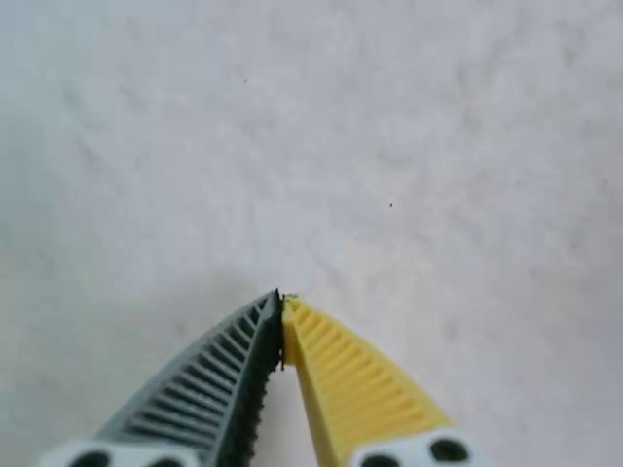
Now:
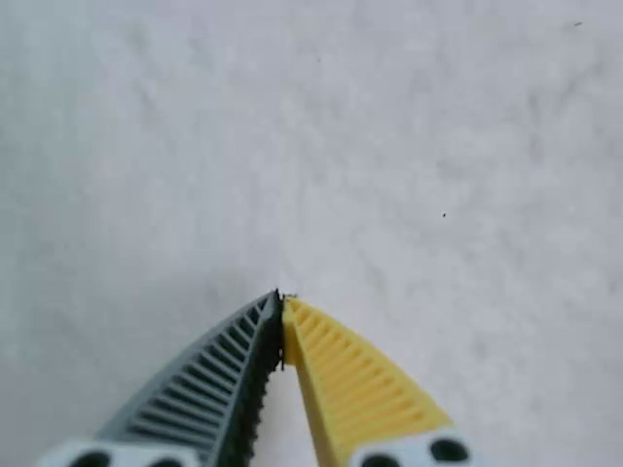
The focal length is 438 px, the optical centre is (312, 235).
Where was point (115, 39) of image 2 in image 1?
[55, 105]
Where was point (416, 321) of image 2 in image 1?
[384, 321]
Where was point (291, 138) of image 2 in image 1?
[235, 165]
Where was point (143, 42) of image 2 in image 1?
[82, 102]
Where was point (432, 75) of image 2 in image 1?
[359, 78]
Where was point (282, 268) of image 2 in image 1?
[247, 292]
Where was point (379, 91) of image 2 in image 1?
[311, 104]
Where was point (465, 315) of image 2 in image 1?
[432, 306]
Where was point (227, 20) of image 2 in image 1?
[156, 66]
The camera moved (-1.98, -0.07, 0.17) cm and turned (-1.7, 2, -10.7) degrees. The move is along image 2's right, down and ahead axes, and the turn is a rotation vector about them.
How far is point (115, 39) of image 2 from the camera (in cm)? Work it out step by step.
Same point in image 1: (55, 105)
Lens distortion: small
With the camera's turn undone = (55, 105) rotated by (1.7, -2, 10.7) degrees = (62, 39)
Shift in x = 62 - 115 = -53 px
Pixels from centre = 62 - 312 = -250 px
Depth = (focal length * move right - pixels from centre * move ahead) / shift = (438 * (-1.98) - (-250) * 0.17) / (-53) = (-867.24 - (-42.5)) / (-53) = -824.74 / (-53) = 15.6 cm
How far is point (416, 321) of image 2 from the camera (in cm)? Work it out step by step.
Same point in image 1: (384, 321)
Lens distortion: small
With the camera's turn undone = (384, 321) rotated by (1.7, -2, 10.7) degrees = (352, 318)
Shift in x = 352 - 416 = -64 px
Pixels from centre = 352 - 312 = 40 px
Depth = (focal length * move right - pixels from centre * move ahead) / shift = (438 * (-1.98) - 40 * 0.17) / (-64) = (-867.24 - 6.8) / (-64) = -874.04 / (-64) = 13.7 cm
